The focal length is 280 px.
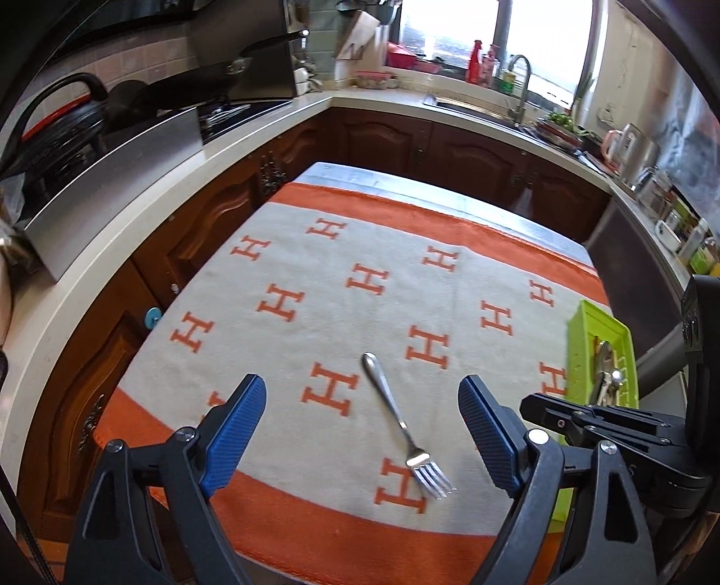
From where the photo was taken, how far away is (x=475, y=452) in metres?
0.220

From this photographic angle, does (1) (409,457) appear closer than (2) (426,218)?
Yes

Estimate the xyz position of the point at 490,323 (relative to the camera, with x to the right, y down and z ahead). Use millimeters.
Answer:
(164, 23, 318)

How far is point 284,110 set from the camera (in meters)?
0.582

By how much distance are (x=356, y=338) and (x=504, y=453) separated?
228mm

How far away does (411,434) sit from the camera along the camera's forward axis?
0.232 metres

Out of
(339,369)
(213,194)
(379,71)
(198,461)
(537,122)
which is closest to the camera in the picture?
(198,461)

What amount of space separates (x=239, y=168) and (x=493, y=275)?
1.657 ft

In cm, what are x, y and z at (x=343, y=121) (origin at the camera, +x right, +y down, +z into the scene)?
(-5.2, -63.6, 80.6)

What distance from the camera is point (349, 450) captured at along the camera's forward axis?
220 millimetres

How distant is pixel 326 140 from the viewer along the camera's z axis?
33.69 inches

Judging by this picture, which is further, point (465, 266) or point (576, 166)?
point (576, 166)

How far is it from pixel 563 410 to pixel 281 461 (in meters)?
0.221

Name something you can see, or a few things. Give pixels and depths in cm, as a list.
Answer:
- fork (396, 419): 24.0 cm
- pale counter (135, 216): 25.9 cm
- cloth (342, 311): 31.3 cm

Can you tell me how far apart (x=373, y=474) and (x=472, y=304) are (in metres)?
0.235

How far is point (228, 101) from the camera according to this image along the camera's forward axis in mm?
574

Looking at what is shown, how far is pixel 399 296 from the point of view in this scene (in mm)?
332

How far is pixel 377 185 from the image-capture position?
513 millimetres
